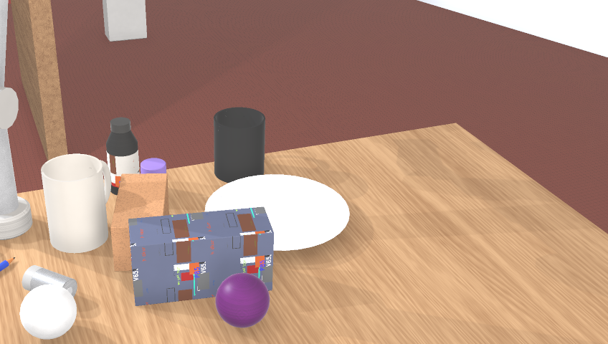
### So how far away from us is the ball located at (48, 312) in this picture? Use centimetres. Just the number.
89.8

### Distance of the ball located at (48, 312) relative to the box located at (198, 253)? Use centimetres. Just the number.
18.9

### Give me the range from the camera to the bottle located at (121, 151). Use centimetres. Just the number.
119.0

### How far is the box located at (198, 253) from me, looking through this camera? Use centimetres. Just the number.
97.7

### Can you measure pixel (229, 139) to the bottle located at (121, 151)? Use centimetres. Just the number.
16.8

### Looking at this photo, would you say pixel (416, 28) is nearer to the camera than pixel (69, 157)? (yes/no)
no

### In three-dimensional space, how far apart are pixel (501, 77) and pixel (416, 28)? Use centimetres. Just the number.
76.0

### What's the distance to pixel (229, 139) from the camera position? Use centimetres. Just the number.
124.0

